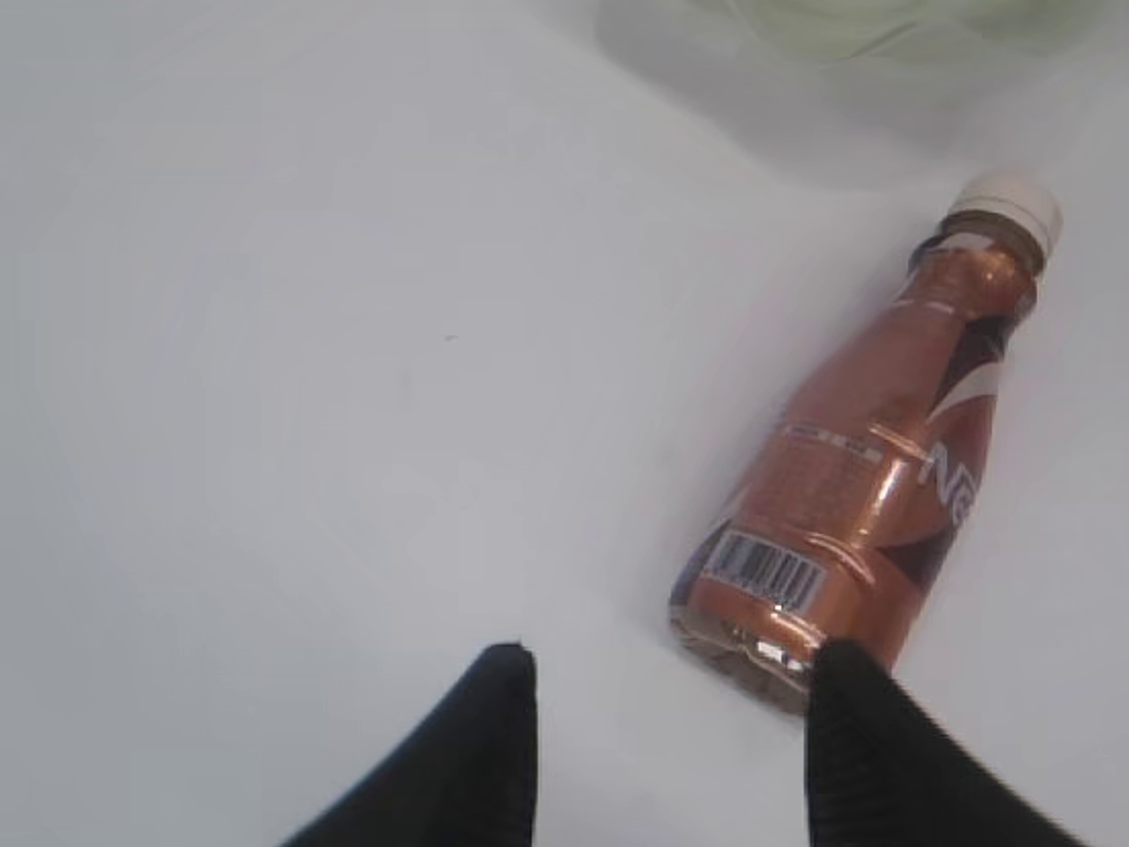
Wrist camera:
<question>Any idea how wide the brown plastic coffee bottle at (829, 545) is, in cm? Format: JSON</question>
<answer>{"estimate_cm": 5}</answer>
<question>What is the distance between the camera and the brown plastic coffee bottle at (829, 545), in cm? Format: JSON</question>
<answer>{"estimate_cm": 24}</answer>
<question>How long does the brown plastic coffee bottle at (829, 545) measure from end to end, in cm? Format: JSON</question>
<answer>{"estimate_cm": 16}</answer>
